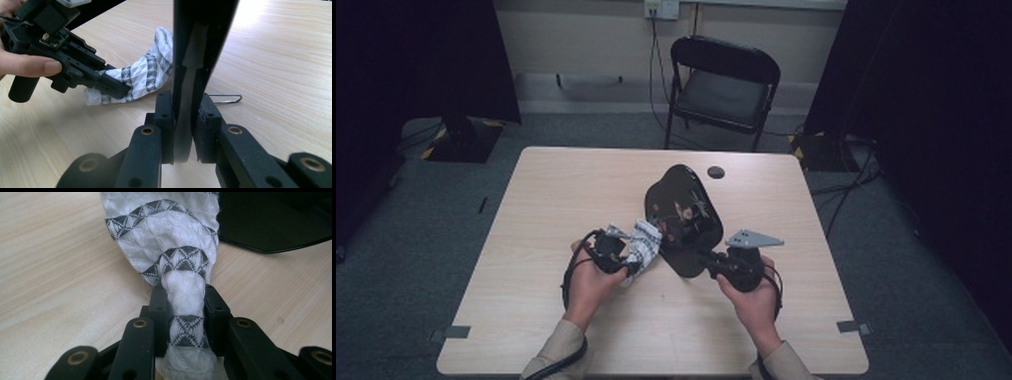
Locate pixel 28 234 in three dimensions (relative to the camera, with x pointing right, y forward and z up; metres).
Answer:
(-0.101, 0.123, 0.038)

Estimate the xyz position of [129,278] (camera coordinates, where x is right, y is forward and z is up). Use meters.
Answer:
(-0.027, 0.125, 0.006)

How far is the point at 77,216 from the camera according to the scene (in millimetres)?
136

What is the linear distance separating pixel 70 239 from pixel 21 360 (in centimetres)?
8.5

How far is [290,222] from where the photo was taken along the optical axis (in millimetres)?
132

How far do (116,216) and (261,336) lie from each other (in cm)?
8.1

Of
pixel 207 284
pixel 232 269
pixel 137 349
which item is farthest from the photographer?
pixel 232 269

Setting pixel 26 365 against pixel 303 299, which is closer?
pixel 26 365

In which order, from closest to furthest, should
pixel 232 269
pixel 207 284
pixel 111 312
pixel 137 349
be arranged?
pixel 137 349 < pixel 207 284 < pixel 111 312 < pixel 232 269

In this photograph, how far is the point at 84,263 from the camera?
123mm

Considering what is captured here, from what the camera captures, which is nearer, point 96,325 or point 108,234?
point 96,325

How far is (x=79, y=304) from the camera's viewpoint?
113 mm

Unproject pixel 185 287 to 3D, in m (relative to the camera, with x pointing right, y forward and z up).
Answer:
(0.008, 0.073, 0.000)

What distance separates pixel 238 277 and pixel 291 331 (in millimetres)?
59

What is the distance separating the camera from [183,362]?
69 mm

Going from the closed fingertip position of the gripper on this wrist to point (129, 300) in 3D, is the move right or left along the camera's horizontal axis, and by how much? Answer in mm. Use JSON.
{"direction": "left", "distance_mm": 35}

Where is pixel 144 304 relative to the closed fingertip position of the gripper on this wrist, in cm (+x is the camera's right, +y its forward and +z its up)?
(-2.5, 0.7, -0.6)

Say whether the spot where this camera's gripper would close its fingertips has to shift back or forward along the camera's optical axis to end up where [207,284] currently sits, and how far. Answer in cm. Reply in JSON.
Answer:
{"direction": "back", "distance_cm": 2.2}

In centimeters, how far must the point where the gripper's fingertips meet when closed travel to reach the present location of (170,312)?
4.0

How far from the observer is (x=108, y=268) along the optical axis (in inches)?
4.93

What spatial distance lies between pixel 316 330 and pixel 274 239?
3.25 inches

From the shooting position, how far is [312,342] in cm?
13.4

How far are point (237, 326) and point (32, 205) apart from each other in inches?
6.59

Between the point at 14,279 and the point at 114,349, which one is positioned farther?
the point at 14,279

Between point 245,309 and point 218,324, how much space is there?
0.07 m

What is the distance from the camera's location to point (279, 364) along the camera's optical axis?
0.159 ft

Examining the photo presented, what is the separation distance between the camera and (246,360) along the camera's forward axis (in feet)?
0.18
